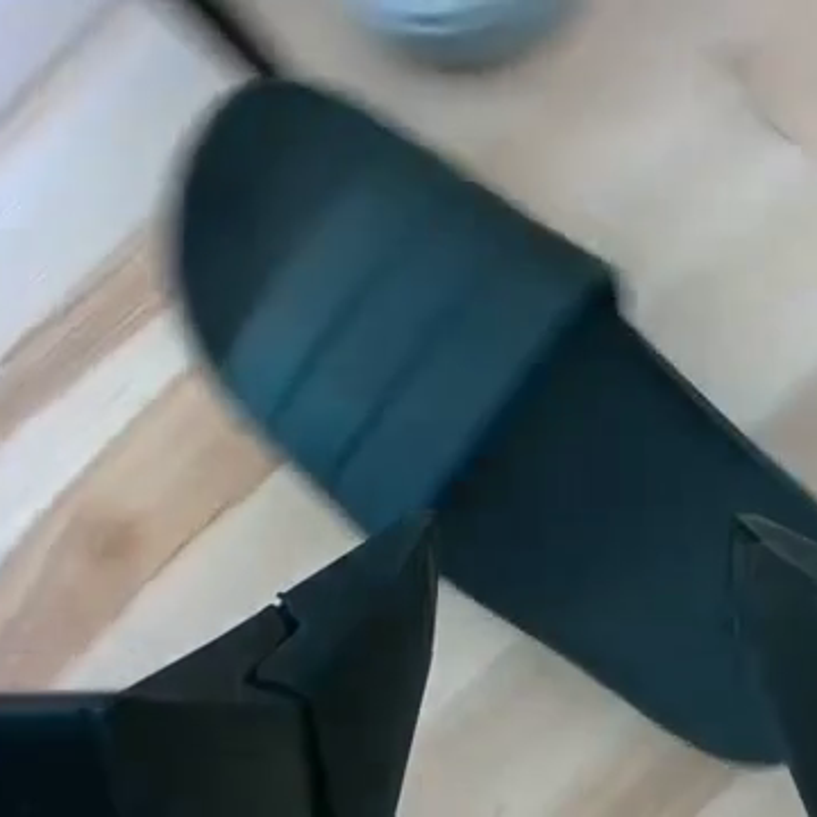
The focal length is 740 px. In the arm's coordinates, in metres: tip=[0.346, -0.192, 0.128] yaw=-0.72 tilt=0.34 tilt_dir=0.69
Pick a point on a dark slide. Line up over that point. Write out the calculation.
Dark slide: pixel (491, 500)
Where the gripper would land: (535, 478)
Offset right in the picture ≈ -0.012 m
Offset up in the picture ≈ -0.006 m
Picture right, in the arm's axes = (cos(yaw), sin(yaw)) = (cos(-0.72), sin(-0.72)) = (0.752, -0.659)
Picture up, in the arm's axes = (-sin(yaw), cos(yaw)) = (0.659, 0.752)
Move = offset right × picture right + offset up × picture up = -0.012 × (0.752, -0.659) + (-0.006) × (0.659, 0.752) = (-0.013, 0.003) m
New position = tip + move = (0.346, -0.192) + (-0.013, 0.003) = (0.333, -0.189) m
Length of the move = √((-0.013)² + 0.003²) = 0.013 m
Lined up before the move (within 0.02 m)? 0.013 < 0.02, so yes
